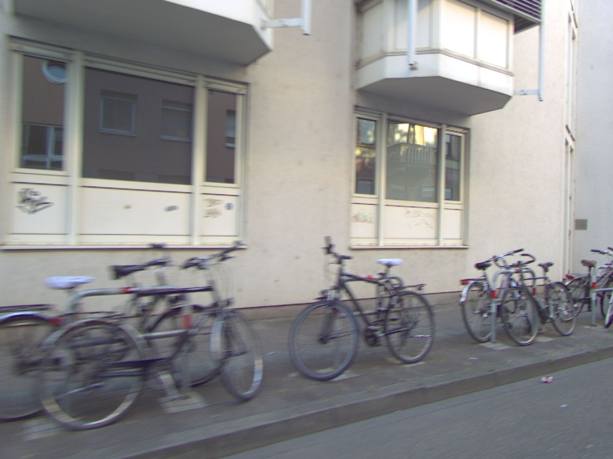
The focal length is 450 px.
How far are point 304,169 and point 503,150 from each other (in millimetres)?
4765

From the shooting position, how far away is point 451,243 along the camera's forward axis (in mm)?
8288

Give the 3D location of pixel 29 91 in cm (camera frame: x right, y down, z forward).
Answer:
(-498, -237, 786)

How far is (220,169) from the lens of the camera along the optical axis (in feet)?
28.3

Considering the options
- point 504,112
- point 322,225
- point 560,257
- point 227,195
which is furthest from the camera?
point 560,257

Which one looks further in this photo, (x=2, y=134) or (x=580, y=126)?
(x=580, y=126)

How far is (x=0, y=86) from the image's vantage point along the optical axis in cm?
453

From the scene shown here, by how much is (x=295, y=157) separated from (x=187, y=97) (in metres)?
1.69

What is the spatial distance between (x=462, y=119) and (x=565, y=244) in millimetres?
5971

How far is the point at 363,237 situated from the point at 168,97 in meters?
3.59

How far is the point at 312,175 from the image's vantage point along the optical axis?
655cm

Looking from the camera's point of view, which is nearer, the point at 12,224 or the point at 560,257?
the point at 12,224

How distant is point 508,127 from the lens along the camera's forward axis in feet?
30.0

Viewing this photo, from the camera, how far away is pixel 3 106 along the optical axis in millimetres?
4545

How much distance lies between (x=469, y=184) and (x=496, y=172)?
830mm

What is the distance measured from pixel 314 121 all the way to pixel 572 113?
9.13 metres

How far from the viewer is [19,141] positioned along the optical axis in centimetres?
777

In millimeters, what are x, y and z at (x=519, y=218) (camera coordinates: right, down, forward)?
(4329, -216, 9387)

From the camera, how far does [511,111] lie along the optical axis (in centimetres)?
918

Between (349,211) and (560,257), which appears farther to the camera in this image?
(560,257)

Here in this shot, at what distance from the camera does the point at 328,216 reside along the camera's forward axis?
22.2 ft

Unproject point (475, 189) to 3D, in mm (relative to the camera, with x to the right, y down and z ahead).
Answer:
(3181, -736, 8620)

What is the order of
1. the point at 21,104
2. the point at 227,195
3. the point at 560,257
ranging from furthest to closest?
1. the point at 560,257
2. the point at 21,104
3. the point at 227,195
